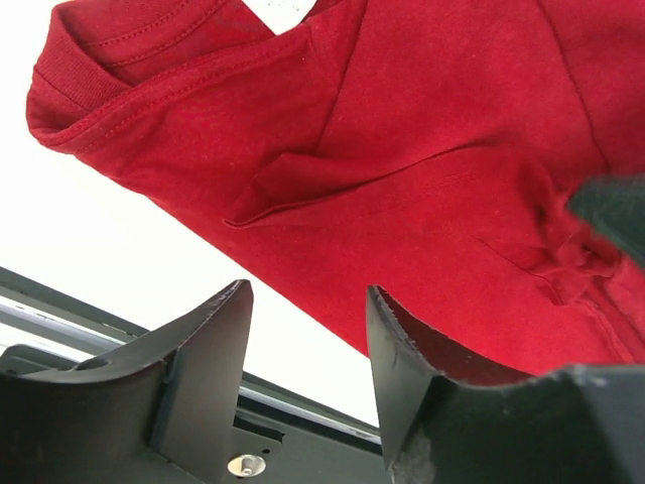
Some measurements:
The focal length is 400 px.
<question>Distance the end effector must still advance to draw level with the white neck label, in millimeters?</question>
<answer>95</answer>
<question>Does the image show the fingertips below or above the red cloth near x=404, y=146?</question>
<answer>below</answer>
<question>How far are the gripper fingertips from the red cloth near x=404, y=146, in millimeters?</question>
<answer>90</answer>
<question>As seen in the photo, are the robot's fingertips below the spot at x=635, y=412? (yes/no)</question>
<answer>no</answer>
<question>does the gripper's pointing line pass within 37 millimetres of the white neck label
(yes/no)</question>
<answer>no</answer>
